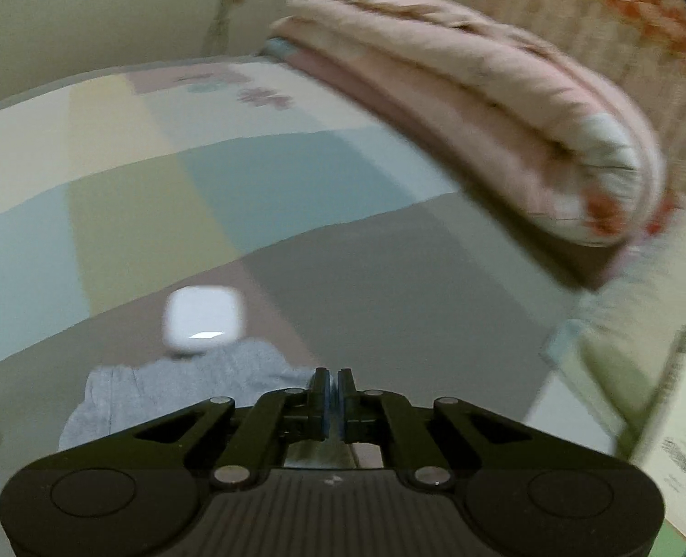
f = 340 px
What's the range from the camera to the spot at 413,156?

48.4 centimetres

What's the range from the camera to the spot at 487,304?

30.2 centimetres

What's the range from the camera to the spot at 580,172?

31.9 centimetres

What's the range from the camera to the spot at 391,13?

44.7 centimetres

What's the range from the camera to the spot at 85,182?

25.7 centimetres

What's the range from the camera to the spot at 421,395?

21.5 centimetres

